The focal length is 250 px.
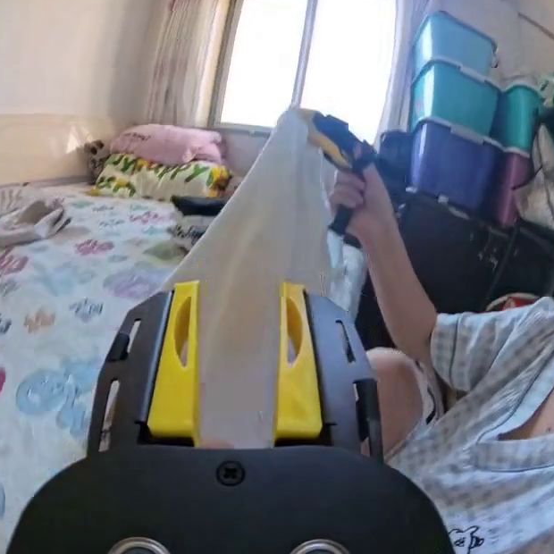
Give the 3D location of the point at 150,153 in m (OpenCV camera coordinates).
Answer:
(-0.865, -0.883, 1.486)

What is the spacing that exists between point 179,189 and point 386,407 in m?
1.484

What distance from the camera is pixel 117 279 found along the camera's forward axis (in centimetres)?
52.6

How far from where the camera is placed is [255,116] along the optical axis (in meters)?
1.909

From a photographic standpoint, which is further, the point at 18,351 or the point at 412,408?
the point at 412,408

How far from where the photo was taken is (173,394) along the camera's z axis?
6.5 cm

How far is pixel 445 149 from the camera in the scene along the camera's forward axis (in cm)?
93.2

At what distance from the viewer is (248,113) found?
1916mm

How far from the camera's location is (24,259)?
0.474m

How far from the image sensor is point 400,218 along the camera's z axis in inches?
41.38

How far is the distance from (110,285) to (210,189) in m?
1.113

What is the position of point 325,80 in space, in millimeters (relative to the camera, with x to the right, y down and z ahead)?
(443, -1539, 1628)

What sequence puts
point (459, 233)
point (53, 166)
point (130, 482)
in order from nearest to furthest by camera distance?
point (130, 482) < point (459, 233) < point (53, 166)

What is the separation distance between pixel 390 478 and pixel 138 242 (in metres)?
0.859

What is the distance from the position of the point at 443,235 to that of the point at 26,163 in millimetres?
2725

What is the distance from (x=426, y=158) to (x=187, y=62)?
6.582 feet

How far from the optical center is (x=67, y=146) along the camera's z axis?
145.8 cm

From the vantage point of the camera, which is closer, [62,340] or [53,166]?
[62,340]

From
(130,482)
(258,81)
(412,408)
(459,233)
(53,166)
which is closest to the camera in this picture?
(130,482)

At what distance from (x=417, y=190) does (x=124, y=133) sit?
2.040 meters

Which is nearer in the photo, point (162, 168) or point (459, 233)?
point (459, 233)

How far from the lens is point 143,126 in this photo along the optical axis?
1.587m

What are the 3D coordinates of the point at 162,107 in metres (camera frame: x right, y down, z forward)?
(-0.990, -1.556, 1.807)
